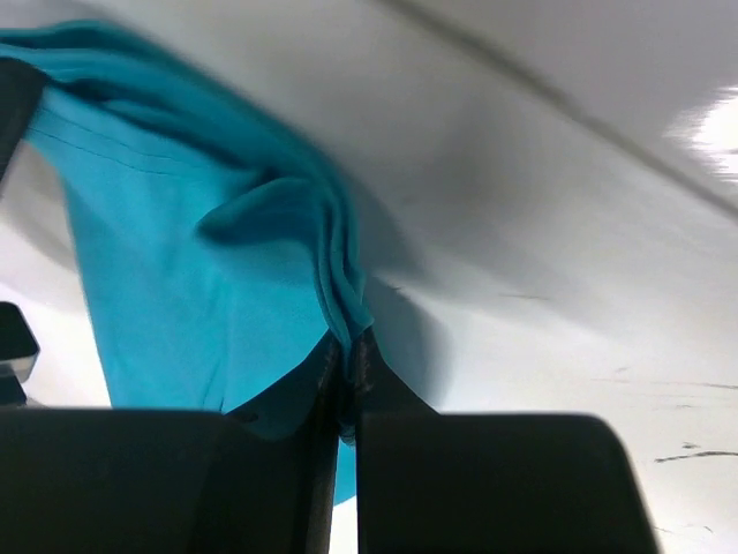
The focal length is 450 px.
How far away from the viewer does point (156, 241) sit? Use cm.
Roughly 20 cm

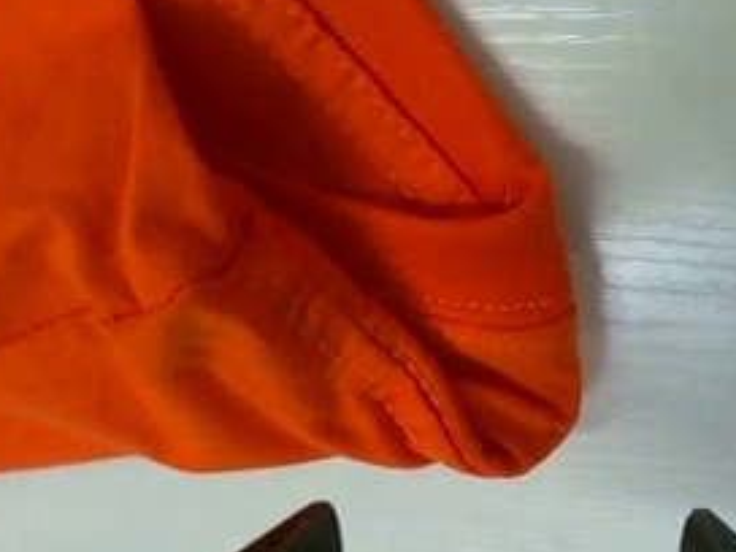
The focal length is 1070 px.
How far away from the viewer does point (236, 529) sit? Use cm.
Roughly 23 cm

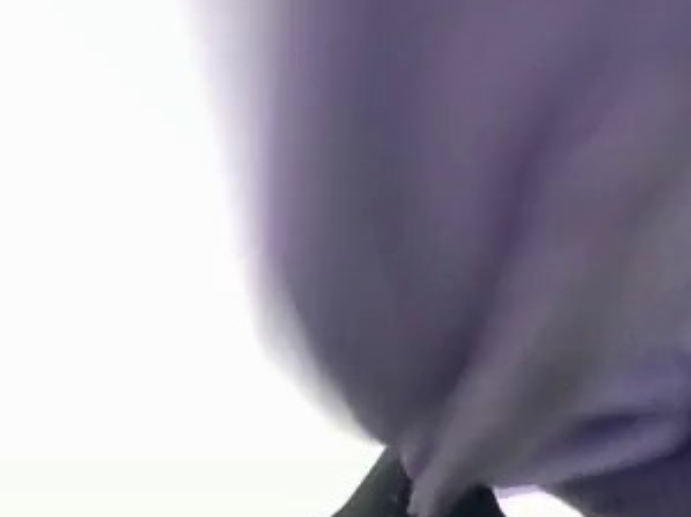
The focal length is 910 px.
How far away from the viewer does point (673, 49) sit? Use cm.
Roughly 12 cm

